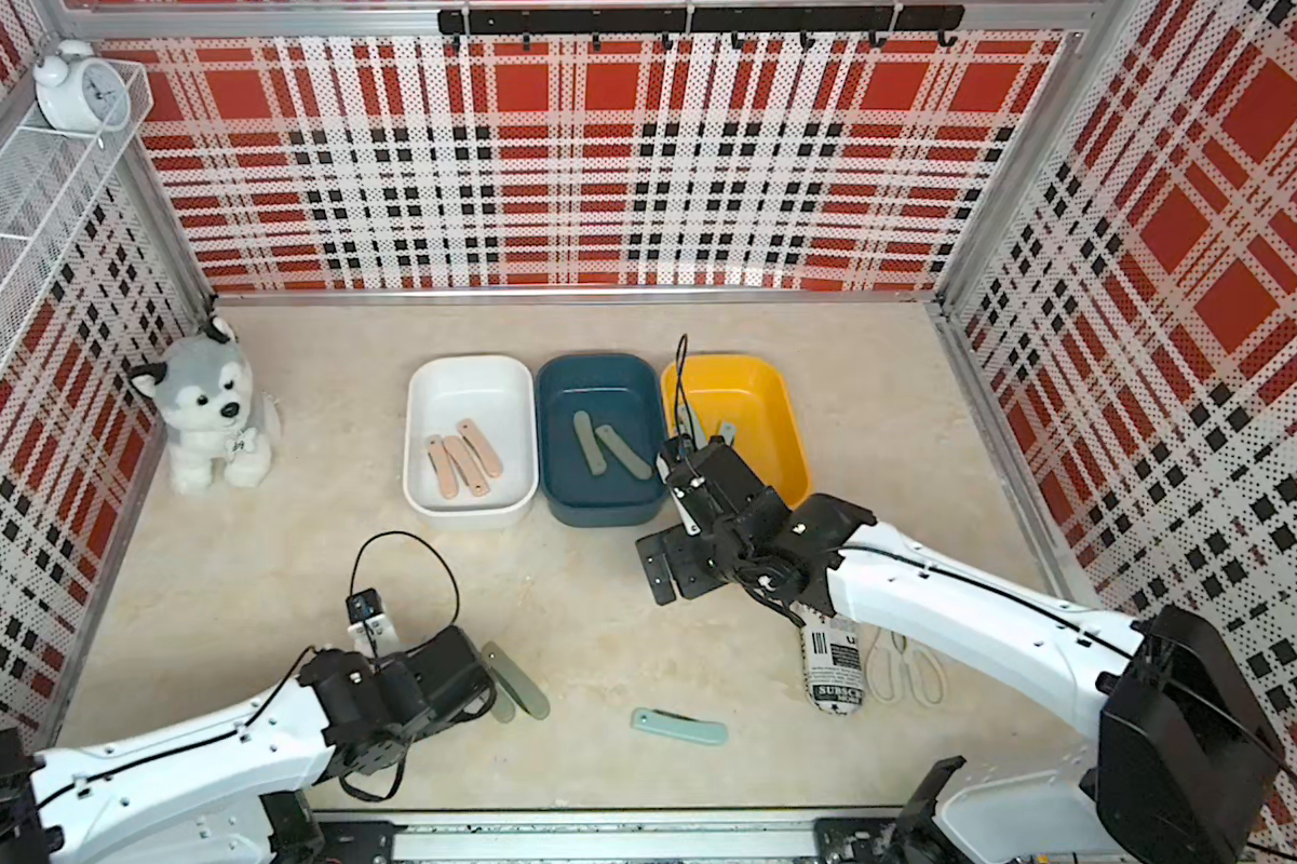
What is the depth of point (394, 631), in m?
0.78
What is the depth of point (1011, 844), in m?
0.59
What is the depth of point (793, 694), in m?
0.85
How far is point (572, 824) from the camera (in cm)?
77.9
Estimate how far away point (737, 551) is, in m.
0.66
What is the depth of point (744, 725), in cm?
82.9
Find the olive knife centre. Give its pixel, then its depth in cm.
(583, 423), 107.6 cm
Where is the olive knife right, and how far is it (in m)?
(639, 468), 1.032 m
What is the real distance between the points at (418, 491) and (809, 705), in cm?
51.4
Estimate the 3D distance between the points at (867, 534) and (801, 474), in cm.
38.4
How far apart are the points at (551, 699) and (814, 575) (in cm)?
38.9
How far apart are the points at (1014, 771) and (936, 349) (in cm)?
73.2
